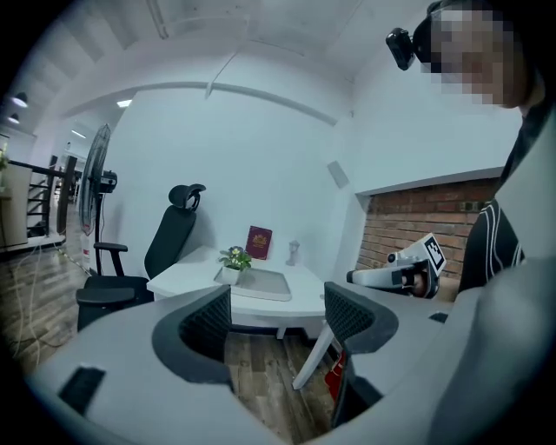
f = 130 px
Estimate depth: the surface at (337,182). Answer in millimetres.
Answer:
The surface at (337,182) sits about 1048 mm away.
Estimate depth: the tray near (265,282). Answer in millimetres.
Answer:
The tray near (265,282) sits about 542 mm away.
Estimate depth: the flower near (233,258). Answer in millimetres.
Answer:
The flower near (233,258) sits about 447 mm away.
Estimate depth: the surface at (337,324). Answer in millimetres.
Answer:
The surface at (337,324) sits about 68 mm away.
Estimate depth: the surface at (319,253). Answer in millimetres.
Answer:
The surface at (319,253) sits about 1049 mm away.
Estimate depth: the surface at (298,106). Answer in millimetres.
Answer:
The surface at (298,106) sits about 953 mm away.
